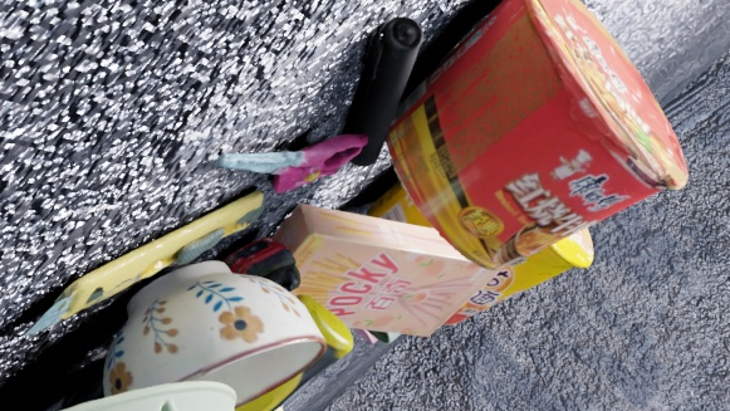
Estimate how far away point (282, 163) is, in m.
0.525
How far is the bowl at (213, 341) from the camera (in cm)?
57.6
